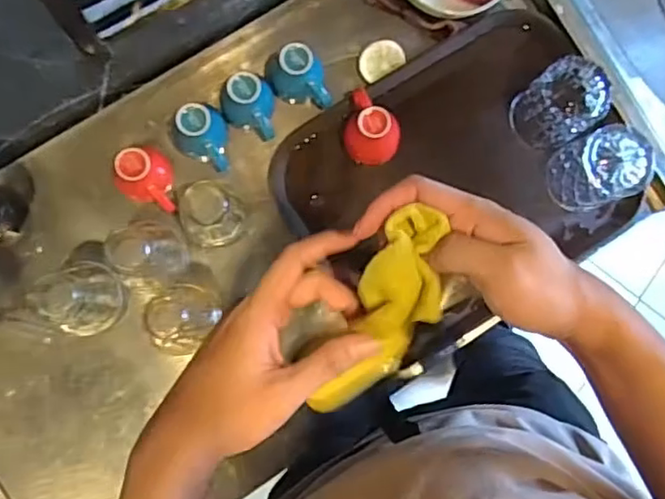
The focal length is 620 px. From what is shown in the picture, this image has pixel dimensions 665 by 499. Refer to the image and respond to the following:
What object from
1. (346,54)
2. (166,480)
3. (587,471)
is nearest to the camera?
(166,480)

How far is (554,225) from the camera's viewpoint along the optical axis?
2.418ft

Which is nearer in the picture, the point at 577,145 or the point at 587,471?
the point at 587,471

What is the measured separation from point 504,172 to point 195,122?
37.5cm

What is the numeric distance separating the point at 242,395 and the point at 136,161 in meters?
0.379

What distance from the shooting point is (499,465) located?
37.2 centimetres

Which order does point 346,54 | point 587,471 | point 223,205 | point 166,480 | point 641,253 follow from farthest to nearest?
point 641,253, point 346,54, point 223,205, point 587,471, point 166,480

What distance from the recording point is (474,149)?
0.784m

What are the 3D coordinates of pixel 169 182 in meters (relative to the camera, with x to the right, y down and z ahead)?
(-0.184, -0.075, 0.714)

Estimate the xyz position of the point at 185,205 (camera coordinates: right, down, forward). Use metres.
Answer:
(-0.151, -0.045, 0.651)

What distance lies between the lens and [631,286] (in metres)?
1.484

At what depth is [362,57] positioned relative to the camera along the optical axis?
74.0 cm

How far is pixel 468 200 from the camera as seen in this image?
36.9 centimetres

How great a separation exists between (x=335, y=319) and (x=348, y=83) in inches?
15.35

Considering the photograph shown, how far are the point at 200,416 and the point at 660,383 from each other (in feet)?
0.878

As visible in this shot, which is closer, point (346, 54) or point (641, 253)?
point (346, 54)

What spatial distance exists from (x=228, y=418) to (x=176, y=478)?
0.044 metres

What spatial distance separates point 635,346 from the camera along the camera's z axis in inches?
13.68

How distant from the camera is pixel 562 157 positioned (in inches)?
27.37

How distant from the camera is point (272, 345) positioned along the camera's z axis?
378 millimetres

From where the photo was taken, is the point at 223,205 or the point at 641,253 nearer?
the point at 223,205

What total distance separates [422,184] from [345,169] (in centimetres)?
42.5

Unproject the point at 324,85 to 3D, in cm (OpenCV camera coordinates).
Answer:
(-0.7, -19.0, 72.5)
